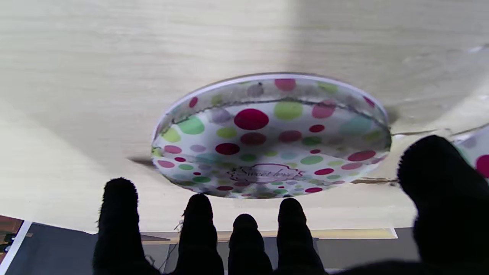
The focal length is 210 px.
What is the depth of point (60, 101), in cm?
9.1
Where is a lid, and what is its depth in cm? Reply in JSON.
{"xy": [267, 138], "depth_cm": 7.6}
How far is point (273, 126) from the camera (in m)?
0.073
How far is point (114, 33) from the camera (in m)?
0.064
